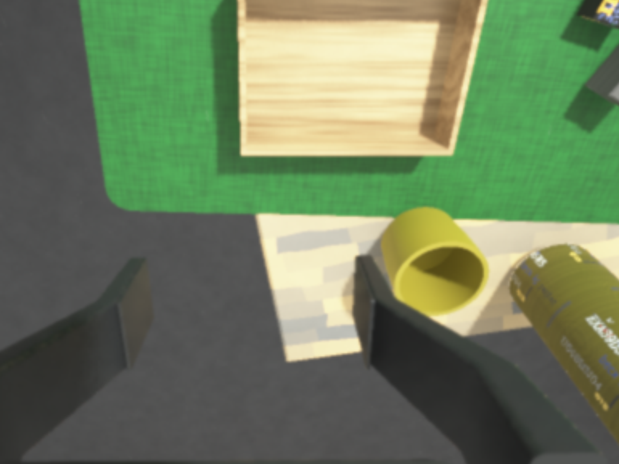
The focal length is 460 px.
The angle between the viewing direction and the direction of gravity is 33 deg.
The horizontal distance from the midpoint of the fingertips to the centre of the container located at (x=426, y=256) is 11.4 cm.
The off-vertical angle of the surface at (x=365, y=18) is 90 deg.
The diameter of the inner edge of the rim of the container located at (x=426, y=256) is 4.5 cm.
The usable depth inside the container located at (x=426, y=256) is 3.5 cm.
